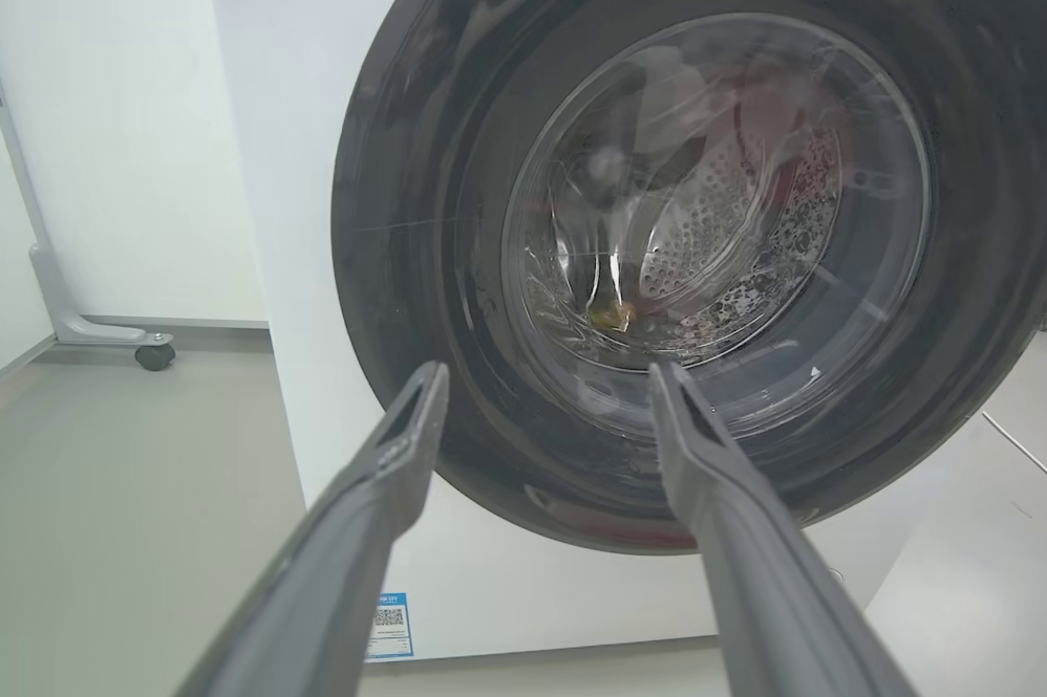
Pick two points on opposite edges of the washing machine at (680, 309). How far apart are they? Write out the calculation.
Real size ≈ 56.5 cm
Edges: (269, 309), (1046, 309)
Apparent size = 1046 − 269 = 777 px
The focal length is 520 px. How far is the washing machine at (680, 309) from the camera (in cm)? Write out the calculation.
Distance = focal length × real size ÷ apparent size = 520 × 56.5 ÷ 777 = 37.8 cm
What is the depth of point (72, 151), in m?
0.796
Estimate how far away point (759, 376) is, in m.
0.440
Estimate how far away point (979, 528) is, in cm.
88.9
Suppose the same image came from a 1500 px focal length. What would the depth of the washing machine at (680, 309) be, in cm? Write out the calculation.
Distance = focal length × real size ÷ apparent size = 1500 × 56.5 ÷ 777 = 109.1 cm
